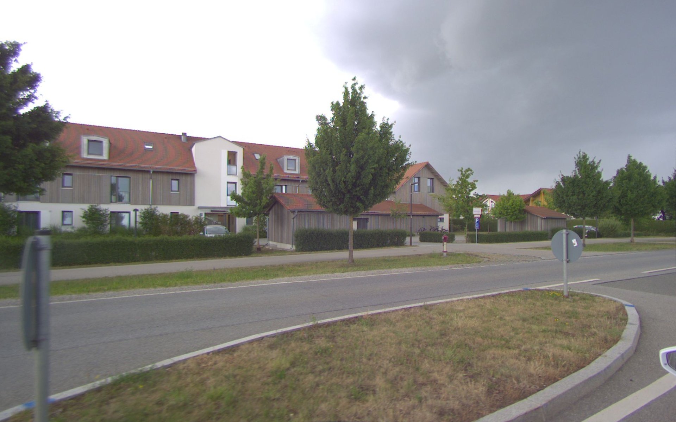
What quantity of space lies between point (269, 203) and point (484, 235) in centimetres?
1737

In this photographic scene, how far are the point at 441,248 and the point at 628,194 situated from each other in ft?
63.6

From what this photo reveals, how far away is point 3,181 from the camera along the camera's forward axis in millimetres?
8811

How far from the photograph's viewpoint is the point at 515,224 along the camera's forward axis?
37058 millimetres

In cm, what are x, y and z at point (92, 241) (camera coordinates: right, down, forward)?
(-1077, 114, 1504)

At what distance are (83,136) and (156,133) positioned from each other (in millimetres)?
6889

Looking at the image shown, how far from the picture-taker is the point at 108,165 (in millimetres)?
28539

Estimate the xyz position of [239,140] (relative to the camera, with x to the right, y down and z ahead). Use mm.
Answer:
(-11250, -7853, 38645)

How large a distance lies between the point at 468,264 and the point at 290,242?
41.4 ft

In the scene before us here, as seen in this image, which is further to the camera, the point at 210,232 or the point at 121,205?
the point at 121,205

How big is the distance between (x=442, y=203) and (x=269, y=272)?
4590 centimetres

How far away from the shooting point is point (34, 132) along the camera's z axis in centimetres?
1023

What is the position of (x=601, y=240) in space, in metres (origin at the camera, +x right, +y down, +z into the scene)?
(21.06, 2.08, 27.92)

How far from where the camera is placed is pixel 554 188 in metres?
25.3

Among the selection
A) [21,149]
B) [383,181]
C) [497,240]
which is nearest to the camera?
[21,149]

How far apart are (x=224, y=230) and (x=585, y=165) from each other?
2421 centimetres

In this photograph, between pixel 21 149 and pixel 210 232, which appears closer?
pixel 21 149

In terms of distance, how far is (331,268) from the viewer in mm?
11085

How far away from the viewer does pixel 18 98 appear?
8.45 metres

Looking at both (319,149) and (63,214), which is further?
(63,214)

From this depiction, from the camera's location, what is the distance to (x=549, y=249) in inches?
263

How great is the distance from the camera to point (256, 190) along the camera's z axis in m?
22.8

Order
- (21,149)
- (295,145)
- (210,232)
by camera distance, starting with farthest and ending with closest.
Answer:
(295,145), (210,232), (21,149)
